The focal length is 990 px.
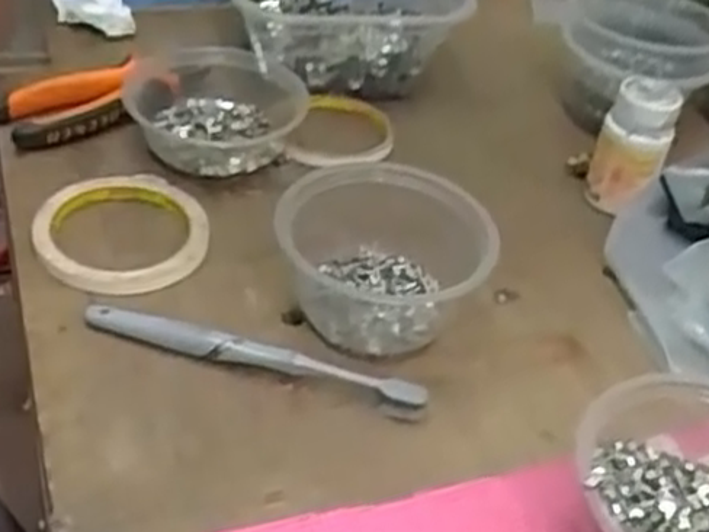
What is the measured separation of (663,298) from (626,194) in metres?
0.090

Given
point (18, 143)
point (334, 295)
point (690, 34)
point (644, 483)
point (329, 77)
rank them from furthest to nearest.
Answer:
point (690, 34) > point (329, 77) > point (18, 143) > point (334, 295) > point (644, 483)

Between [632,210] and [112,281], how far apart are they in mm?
327

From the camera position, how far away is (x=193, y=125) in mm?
642

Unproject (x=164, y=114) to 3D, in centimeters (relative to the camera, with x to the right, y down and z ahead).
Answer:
(-12.5, -10.0, 65.2)

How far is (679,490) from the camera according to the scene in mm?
411

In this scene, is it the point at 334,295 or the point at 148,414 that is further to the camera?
the point at 334,295

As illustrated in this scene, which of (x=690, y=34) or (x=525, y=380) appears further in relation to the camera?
(x=690, y=34)

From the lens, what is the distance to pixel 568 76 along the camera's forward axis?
731mm

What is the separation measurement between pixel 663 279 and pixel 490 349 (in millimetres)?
127

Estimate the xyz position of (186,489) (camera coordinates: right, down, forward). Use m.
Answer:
(-0.077, 0.102, 0.454)

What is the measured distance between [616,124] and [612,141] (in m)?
0.013

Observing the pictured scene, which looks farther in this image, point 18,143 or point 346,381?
point 18,143

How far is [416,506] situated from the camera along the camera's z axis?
0.443 metres

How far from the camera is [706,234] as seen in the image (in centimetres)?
63.1

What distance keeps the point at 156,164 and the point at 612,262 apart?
0.951 feet

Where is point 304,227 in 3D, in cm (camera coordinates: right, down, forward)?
(-2.9, -2.2, 57.4)

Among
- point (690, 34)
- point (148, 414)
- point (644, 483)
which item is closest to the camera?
point (644, 483)

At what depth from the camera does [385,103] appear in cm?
72.5

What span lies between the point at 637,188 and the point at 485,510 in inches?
11.05

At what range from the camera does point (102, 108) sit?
0.635m

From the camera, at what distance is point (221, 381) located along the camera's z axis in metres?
0.499

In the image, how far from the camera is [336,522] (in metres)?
0.432
